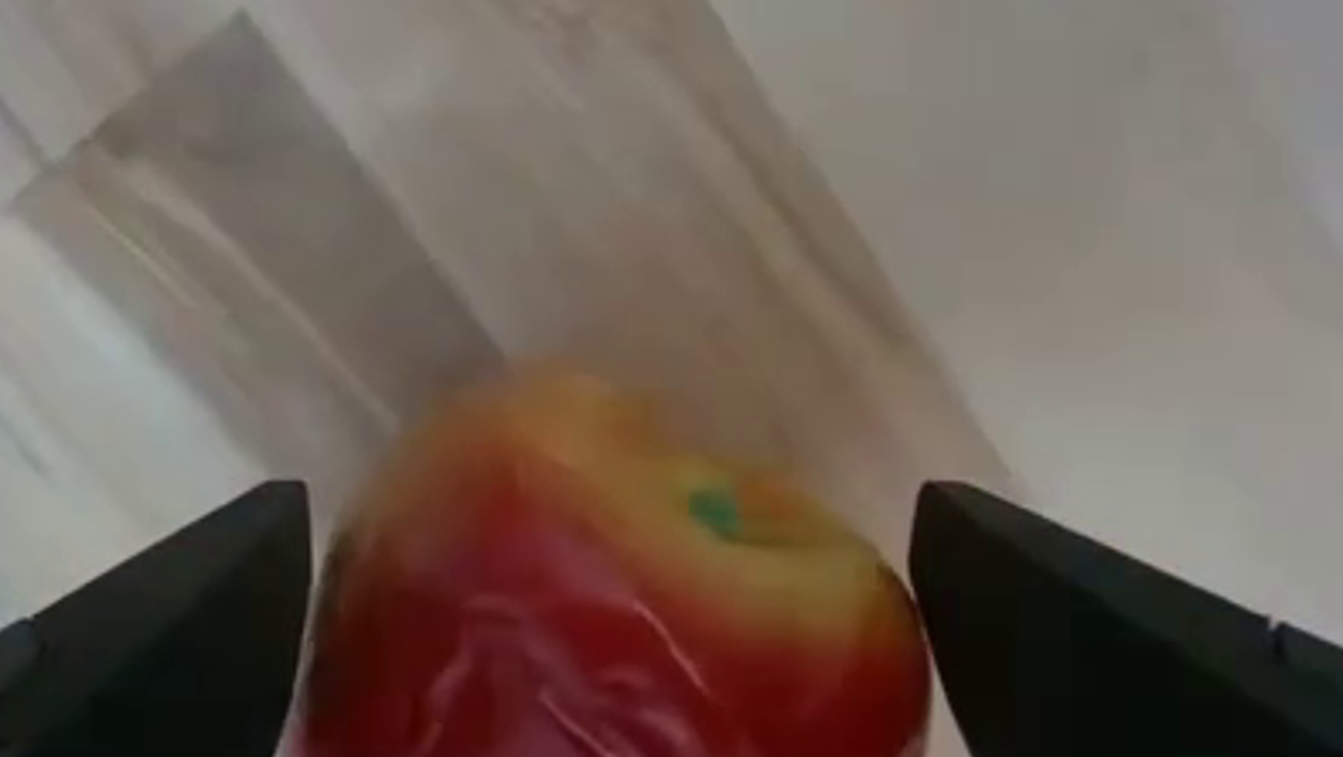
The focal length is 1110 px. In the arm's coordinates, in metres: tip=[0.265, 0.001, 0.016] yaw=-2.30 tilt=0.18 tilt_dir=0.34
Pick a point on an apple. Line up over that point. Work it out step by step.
Apple: at (611, 649)
Spot straight below the gripper: (634, 529)
Error right in the picture ~ 0.000 m
Error up in the picture ~ 0.001 m
Picture right, in the arm's axes = (cos(yaw), sin(yaw)) = (cos(-2.30), sin(-2.30)) = (-0.666, -0.746)
Picture up, in the arm's axes = (-sin(yaw), cos(yaw)) = (0.746, -0.666)
Move = error right * picture right + error up * picture up = 0.000 * (-0.666, -0.746) + 0.001 * (0.746, -0.666) = (0.001, -0.001) m
New position = tip + move = (0.265, 0.001) + (0.001, -0.001) = (0.266, 0.000) m
Length of the move = sqrt(0.001**2 + (-0.001)**2) = 0.001 m
Already lined up (within 0.02 m)? 0.001 < 0.02, so yes
